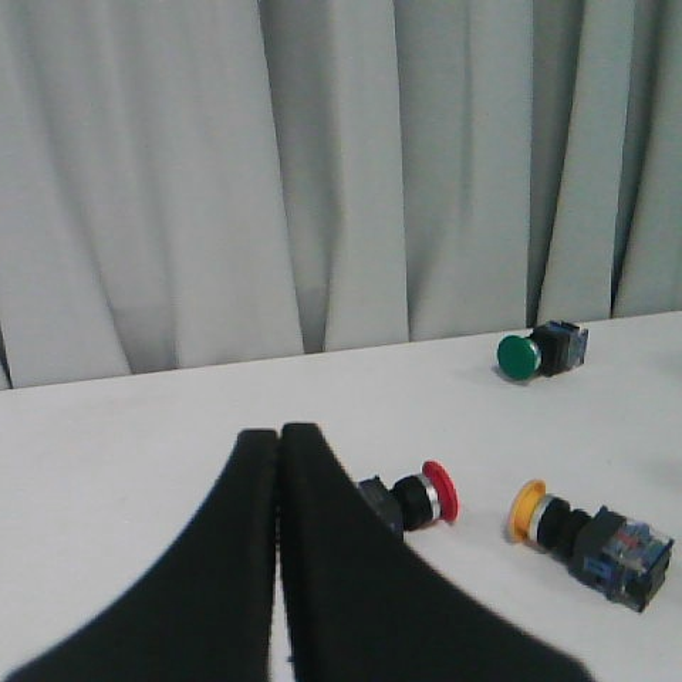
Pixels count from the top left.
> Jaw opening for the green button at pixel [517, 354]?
The green button at pixel [517, 354]: about 0.035 metres.
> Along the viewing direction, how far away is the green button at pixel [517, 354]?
That's 0.572 metres.
